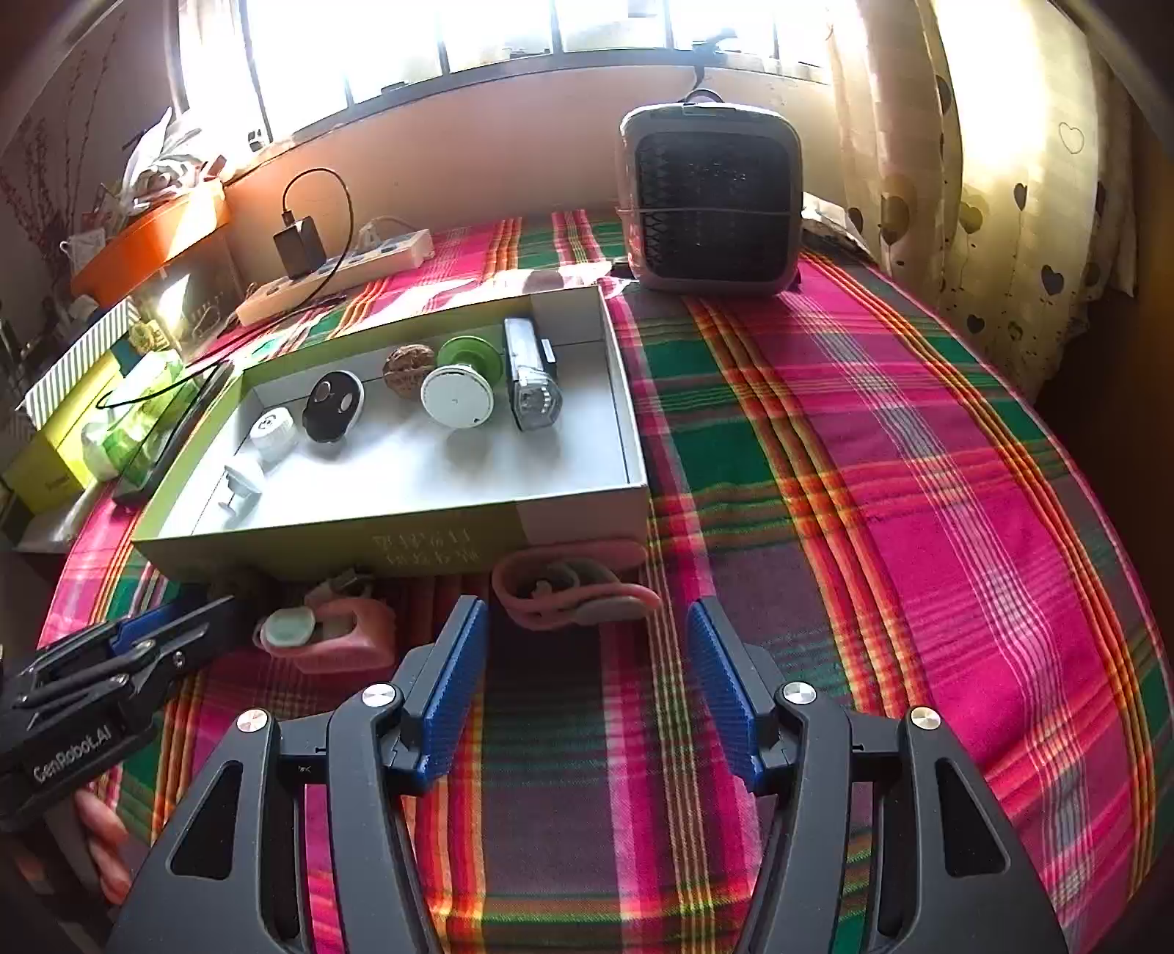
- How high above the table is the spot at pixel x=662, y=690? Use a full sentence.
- Relative to the table, the height of the spot at pixel x=662, y=690 is 0.0 centimetres.
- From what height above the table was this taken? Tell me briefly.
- The lens's height over the table is 13.1 centimetres.
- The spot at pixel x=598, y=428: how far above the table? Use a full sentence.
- Relative to the table, the height of the spot at pixel x=598, y=428 is 0.0 centimetres.
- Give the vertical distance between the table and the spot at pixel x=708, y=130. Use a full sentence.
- Relative to the table, the height of the spot at pixel x=708, y=130 is 11.6 centimetres.
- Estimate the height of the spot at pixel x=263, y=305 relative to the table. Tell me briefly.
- The spot at pixel x=263, y=305 is 1.6 centimetres above the table.
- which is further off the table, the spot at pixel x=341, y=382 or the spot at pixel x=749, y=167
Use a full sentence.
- Of the spot at pixel x=341, y=382 and the spot at pixel x=749, y=167, the spot at pixel x=749, y=167 is higher.
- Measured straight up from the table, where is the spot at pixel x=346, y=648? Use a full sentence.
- Relative to the table, the height of the spot at pixel x=346, y=648 is 1.9 centimetres.
